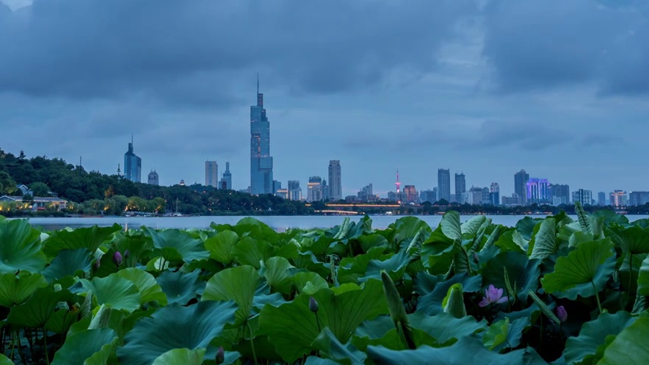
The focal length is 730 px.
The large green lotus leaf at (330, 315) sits 106 inches from the camera.
